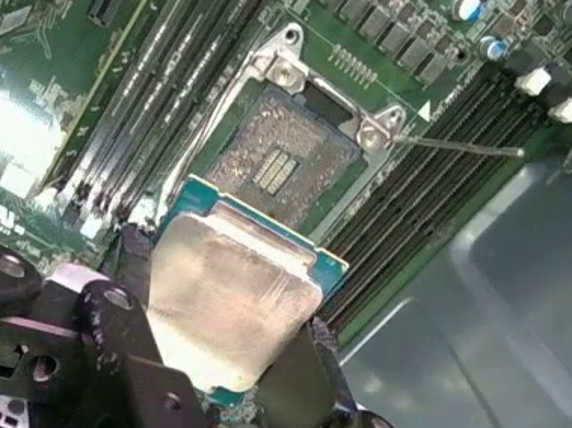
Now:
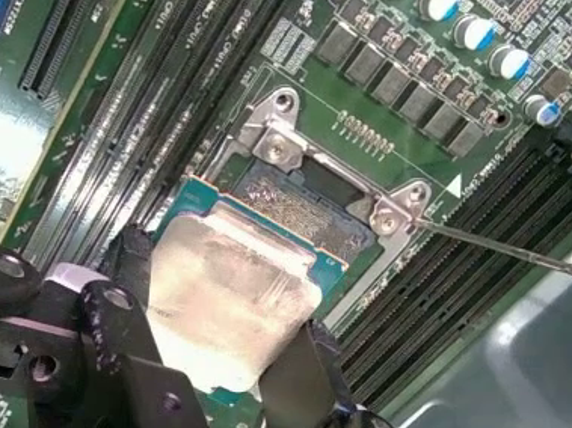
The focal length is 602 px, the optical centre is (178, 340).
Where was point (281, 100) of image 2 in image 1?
[289, 35]
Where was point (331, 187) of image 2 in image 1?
[326, 108]
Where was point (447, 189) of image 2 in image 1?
[419, 113]
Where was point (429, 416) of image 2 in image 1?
[405, 311]
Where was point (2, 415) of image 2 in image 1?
hidden
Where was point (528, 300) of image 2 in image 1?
[485, 212]
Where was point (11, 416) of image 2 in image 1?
hidden
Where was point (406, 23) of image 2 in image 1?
out of view
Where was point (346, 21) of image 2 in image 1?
out of view
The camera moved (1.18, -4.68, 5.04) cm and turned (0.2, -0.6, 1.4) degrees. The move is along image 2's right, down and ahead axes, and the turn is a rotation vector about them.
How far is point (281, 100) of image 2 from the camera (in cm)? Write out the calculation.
Match in image 1: (289, 35)
Lens distortion: small
Without the rotation = (289, 35) rotated by (-0.2, 0.6, -1.4) degrees = (288, 34)
Shift in y = 34 - 100 = -66 px
Pixels from centre = 34 - 340 = -306 px
Depth = (focal length * move down - pixels from centre * move ahead) / shift = (602 * (-4.68) - (-306) * 5.04) / (-66) = (-2817.36 - (-1542.24)) / (-66) = -1275.12 / (-66) = 19.3 cm
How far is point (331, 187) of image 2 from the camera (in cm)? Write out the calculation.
Match in image 1: (326, 108)
Lens distortion: small
Without the rotation = (326, 108) rotated by (-0.2, 0.6, -1.4) degrees = (327, 106)
Shift in y = 106 - 187 = -81 px
Pixels from centre = 106 - 340 = -234 px
Depth = (focal length * move down - pixels from centre * move ahead) / shift = (602 * (-4.68) - (-234) * 5.04) / (-81) = (-2817.36 - (-1179.36)) / (-81) = -1638 / (-81) = 20.2 cm
